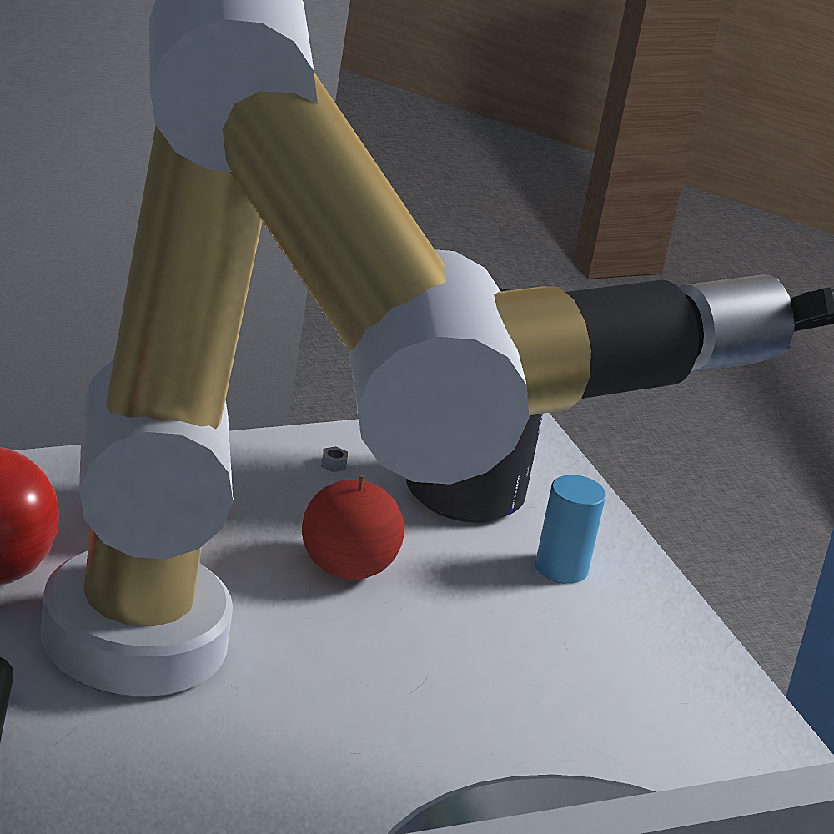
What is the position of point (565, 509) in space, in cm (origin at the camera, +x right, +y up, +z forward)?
(9.0, -5.6, 151.7)

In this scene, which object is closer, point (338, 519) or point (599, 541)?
point (338, 519)

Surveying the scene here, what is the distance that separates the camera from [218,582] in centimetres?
142.7

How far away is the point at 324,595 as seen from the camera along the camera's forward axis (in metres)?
1.493

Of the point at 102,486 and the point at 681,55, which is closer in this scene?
the point at 102,486

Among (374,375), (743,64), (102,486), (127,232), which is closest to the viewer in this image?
(374,375)

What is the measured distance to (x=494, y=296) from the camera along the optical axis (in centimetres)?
120.8

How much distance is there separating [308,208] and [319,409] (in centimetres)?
208.9

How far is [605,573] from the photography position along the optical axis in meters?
1.560

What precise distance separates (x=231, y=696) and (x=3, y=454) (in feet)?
0.632

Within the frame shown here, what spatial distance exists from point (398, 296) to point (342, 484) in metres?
0.335

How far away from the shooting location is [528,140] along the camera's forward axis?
13.528 ft

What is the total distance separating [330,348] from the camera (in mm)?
3424

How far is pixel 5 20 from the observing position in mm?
2630

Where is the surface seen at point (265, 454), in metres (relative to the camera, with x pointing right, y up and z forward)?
(-0.098, -0.024, 1.620)

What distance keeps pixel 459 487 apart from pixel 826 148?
2490mm

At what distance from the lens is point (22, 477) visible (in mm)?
1420
